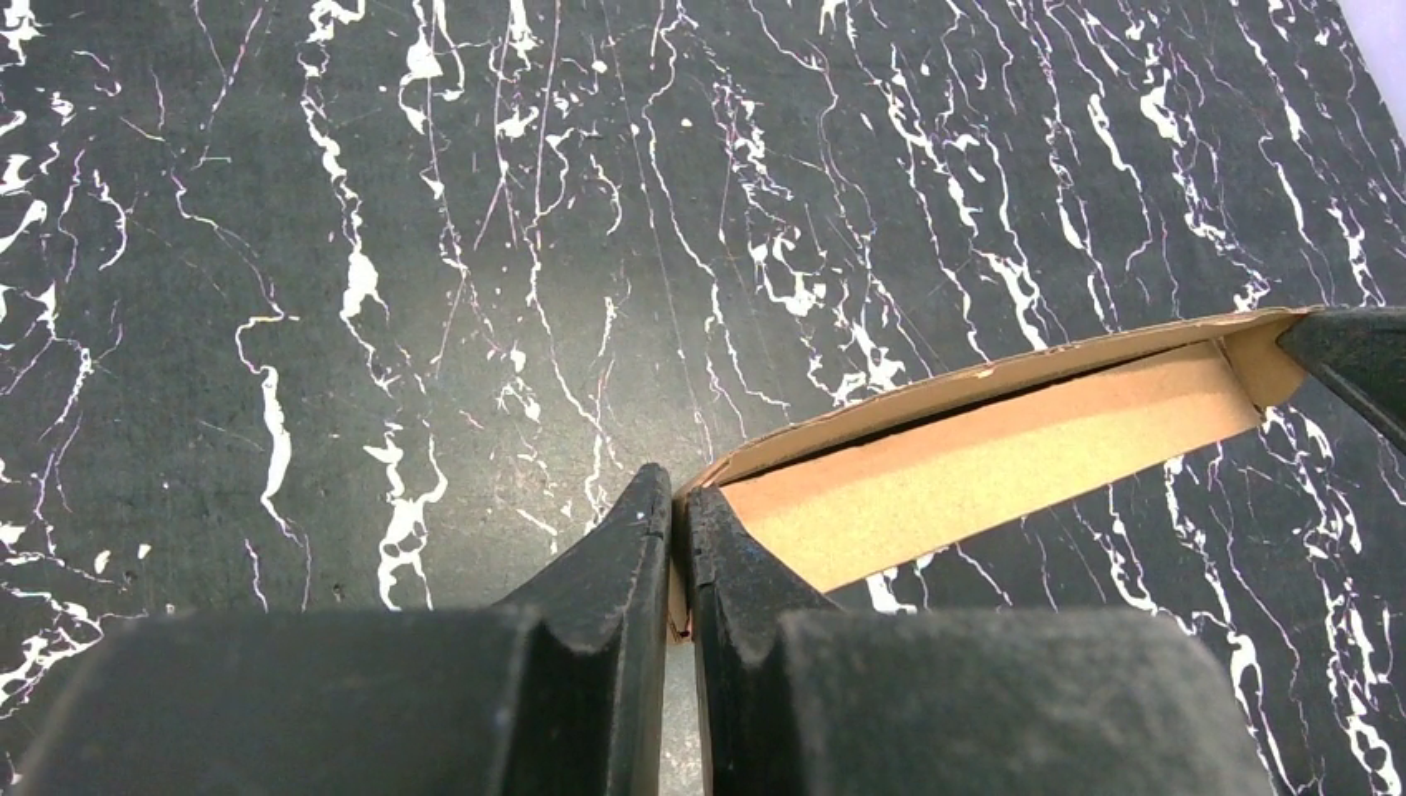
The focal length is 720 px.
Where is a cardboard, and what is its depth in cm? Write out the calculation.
Position in the image: (871, 485)
Edge pixels: (979, 367), (1030, 511)
Apparent size = sqrt((1030 - 979)^2 + (511 - 367)^2) = 153 px
Physical size ≈ 3.9 cm
Distance from the camera = focal length * physical size / apparent size = 720 * 3.9 / 153 = 18.4 cm
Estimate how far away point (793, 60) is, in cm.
37.7
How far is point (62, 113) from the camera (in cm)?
26.7
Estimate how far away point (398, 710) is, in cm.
3.1
